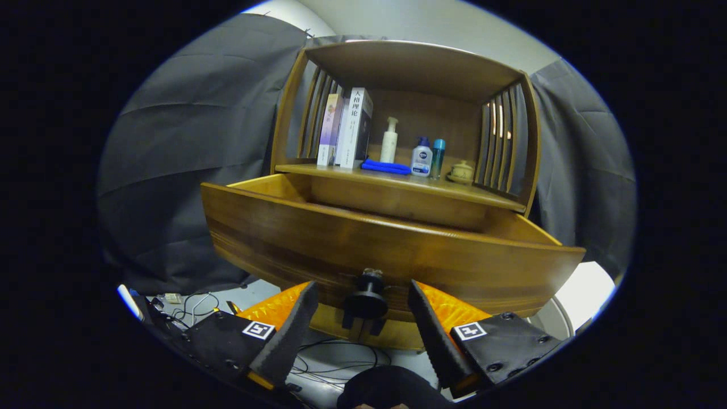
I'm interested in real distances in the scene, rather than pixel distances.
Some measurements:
Measured point to point, point (261,137) and point (508,292) are one thousand one hundred sixteen millimetres apart.
Of the countertop located at (397,183) and point (352,86), the shallower in depth is the countertop located at (397,183).
For the drawer located at (386,250) versus point (458,84), closer to the camera is the drawer located at (386,250).
Looking through the camera, point (254,309) is about eighty-six millimetres away.
Straight-line distance, the drawer located at (386,250) to the countertop located at (397,183): two hundred twenty-two millimetres.
From the viewpoint of this photo, the small pot located at (461,170) is five hundred twenty-four millimetres away.
Point (261,137) is at a depth of seven hundred ninety-nine millimetres.
From the viewpoint of this photo, point (420,252) is one hundred thirty-seven millimetres away.
